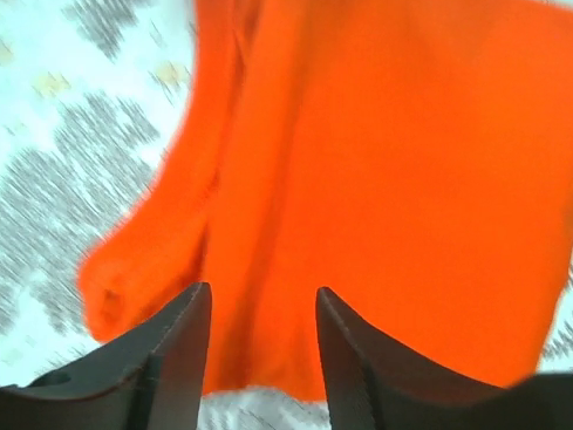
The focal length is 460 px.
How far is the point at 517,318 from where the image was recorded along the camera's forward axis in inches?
9.44

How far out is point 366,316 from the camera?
8.24 inches

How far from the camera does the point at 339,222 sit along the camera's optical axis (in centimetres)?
22.0

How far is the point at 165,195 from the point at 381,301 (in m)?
0.114

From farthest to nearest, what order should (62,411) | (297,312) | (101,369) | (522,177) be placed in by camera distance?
(522,177) → (297,312) → (101,369) → (62,411)

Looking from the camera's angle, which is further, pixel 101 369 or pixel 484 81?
pixel 484 81

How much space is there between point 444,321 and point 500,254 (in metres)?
0.048

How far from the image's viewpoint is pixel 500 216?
232mm

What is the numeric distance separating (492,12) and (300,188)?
0.446 ft

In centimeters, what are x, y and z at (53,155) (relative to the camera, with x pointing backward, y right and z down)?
(-22.1, -11.4, -2.9)

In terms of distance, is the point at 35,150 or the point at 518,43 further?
the point at 518,43

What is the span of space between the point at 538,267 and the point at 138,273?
20.3 cm

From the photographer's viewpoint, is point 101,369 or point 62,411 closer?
point 62,411

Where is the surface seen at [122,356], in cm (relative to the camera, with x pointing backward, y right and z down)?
(-8.4, -3.1, 2.7)

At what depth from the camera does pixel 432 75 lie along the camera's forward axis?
234 mm

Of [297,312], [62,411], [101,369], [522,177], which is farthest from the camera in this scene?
[522,177]

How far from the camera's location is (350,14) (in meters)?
0.237

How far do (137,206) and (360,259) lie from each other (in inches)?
4.40

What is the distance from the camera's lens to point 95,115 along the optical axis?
0.226 m

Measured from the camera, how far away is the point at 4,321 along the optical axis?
0.210 meters

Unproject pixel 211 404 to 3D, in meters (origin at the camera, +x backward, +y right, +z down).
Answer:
(-0.226, -0.038, 0.096)

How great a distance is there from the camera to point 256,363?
214mm

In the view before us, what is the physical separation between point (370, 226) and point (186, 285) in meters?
0.091
